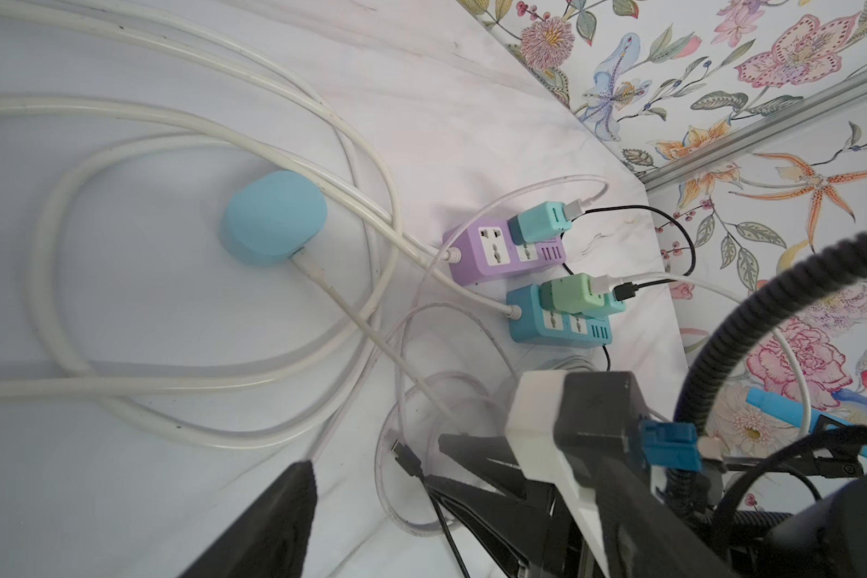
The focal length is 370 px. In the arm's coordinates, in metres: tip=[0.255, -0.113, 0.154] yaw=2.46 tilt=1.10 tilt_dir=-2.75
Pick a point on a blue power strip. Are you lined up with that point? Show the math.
Blue power strip: pixel (545, 327)
Where the gripper would land if lowered straight down: (269, 469)
Offset right in the picture ≈ 0.218 m
Offset up in the picture ≈ 0.110 m
Picture right, in the arm's axes = (cos(yaw), sin(yaw)) = (cos(2.46), sin(2.46)) = (-0.777, 0.630)
Picture up, in the arm's axes = (-sin(yaw), cos(yaw)) = (-0.630, -0.777)
Move = offset right × picture right + offset up × picture up = 0.218 × (-0.777, 0.630) + 0.110 × (-0.630, -0.777) = (-0.239, 0.052) m
Goal = tip + move = (0.255, -0.113) + (-0.239, 0.052) = (0.016, -0.061) m
Distance to move = √((-0.239)² + 0.052²) = 0.245 m
Lined up (within 0.02 m)? 0.245 ≥ 0.02, so no
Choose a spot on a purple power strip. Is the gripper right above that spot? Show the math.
Purple power strip: pixel (493, 259)
Where the gripper would land if lowered straight down: (269, 469)
Offset right in the picture ≈ 0.146 m
Offset up in the picture ≈ 0.153 m
Picture right, in the arm's axes = (cos(yaw), sin(yaw)) = (cos(2.46), sin(2.46)) = (-0.777, 0.630)
Picture up, in the arm's axes = (-sin(yaw), cos(yaw)) = (-0.630, -0.777)
Move = offset right × picture right + offset up × picture up = 0.146 × (-0.777, 0.630) + 0.153 × (-0.630, -0.777) = (-0.210, -0.027) m
Goal = tip + move = (0.255, -0.113) + (-0.210, -0.027) = (0.045, -0.140) m
Distance to move = √((-0.210)² + (-0.027)²) = 0.212 m
Lined up (within 0.02 m)? 0.212 ≥ 0.02, so no
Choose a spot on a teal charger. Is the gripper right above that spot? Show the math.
Teal charger: pixel (274, 216)
Where the gripper would land if lowered straight down: (269, 469)
Offset right in the picture ≈ -0.030 m
Offset up in the picture ≈ 0.119 m
Picture right, in the arm's axes = (cos(yaw), sin(yaw)) = (cos(2.46), sin(2.46)) = (-0.777, 0.630)
Picture up, in the arm's axes = (-sin(yaw), cos(yaw)) = (-0.630, -0.777)
Move = offset right × picture right + offset up × picture up = -0.030 × (-0.777, 0.630) + 0.119 × (-0.630, -0.777) = (-0.052, -0.111) m
Goal = tip + move = (0.255, -0.113) + (-0.052, -0.111) = (0.203, -0.224) m
Distance to move = √((-0.052)² + (-0.111)²) = 0.123 m
Lined up (within 0.02 m)? 0.123 ≥ 0.02, so no
